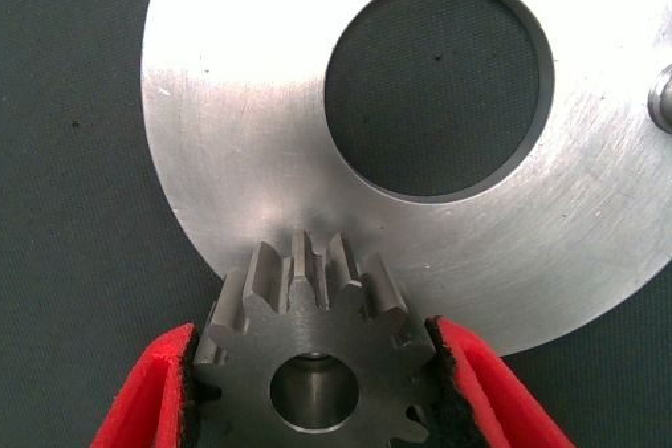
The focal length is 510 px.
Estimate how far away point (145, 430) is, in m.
0.08
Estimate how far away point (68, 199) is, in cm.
13.7
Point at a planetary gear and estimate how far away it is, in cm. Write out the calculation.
Location: (313, 378)
Endpoints: (234, 270), (390, 446)
Apparent size = √((390 − 234)² + (446 − 270)²) = 235 px
True size ≈ 4.3 cm
Depth = focal length × true size ÷ apparent size = 510 × 4.3 ÷ 235 = 9.3 cm
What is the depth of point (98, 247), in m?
0.14
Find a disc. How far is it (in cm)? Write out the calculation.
Location: (235, 155)
Endpoints: (145, 121), (650, 121)
Apparent size = 650 − 145 = 505 px
True size ≈ 11.4 cm
Depth = focal length × true size ÷ apparent size = 510 × 11.4 ÷ 505 = 11.5 cm
